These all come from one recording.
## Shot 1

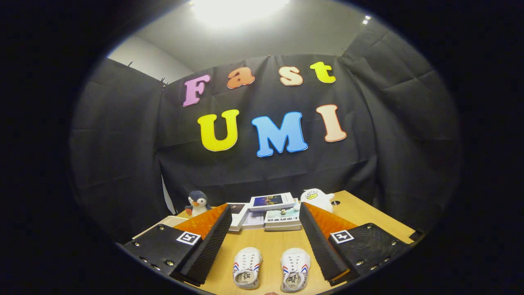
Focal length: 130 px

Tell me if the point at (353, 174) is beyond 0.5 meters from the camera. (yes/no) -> Yes.
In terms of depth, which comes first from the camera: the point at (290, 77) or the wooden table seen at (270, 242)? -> The wooden table seen at (270, 242).
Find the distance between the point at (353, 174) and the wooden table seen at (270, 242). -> Around 0.786 meters.
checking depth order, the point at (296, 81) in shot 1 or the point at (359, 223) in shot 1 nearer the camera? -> The point at (359, 223) in shot 1.
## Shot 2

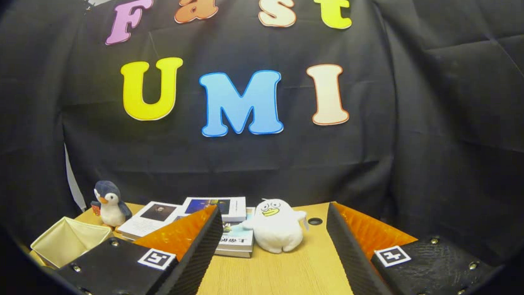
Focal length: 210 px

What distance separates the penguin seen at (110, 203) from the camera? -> Around 0.574 meters.
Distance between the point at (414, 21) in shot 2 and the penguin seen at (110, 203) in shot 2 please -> Around 1.575 meters.
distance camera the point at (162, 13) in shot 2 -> Around 0.777 meters.
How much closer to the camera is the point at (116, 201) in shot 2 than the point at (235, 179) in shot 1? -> 0.367 meters.
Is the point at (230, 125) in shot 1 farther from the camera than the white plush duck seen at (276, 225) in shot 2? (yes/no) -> Yes.
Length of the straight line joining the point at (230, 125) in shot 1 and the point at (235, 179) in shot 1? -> Around 0.459 meters.
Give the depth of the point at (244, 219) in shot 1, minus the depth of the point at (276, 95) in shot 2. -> -0.304 meters.
